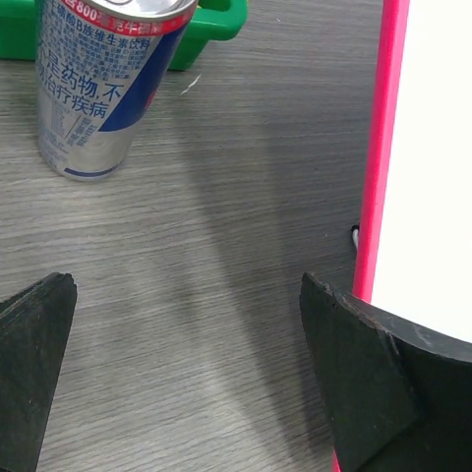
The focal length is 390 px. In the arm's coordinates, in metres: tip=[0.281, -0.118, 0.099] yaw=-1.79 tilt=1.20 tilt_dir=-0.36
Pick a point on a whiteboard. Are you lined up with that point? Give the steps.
Whiteboard: pixel (442, 251)
Spot straight below the gripper: (140, 309)
Offset right in the image: about 0.111 m
Offset up in the image: about 0.018 m
Image right, in the arm's axes = (cos(yaw), sin(yaw)) = (cos(-1.79), sin(-1.79)) = (-0.217, -0.976)
Image up, in the arm's axes = (-sin(yaw), cos(yaw)) = (0.976, -0.217)
Move = offset right * image right + offset up * image up = 0.111 * (-0.217, -0.976) + 0.018 * (0.976, -0.217) = (-0.007, -0.112) m
New position = tip + move = (0.281, -0.118) + (-0.007, -0.112) = (0.274, -0.230) m
Length of the move = sqrt((-0.007)^2 + (-0.112)^2) = 0.112 m
Lined up (within 0.02 m)? 0.112 >= 0.02, so no
